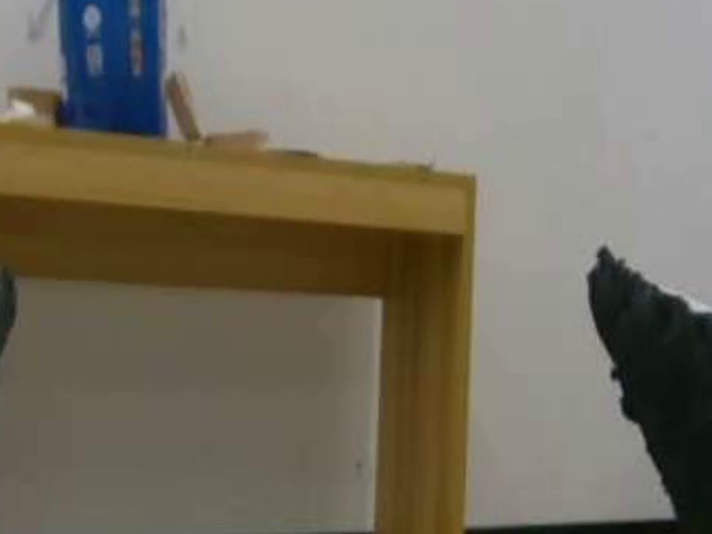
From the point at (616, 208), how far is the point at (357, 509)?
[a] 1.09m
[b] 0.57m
a
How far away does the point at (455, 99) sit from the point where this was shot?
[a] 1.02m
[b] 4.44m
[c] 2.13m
c
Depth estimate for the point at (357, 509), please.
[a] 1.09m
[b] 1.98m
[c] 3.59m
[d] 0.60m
b
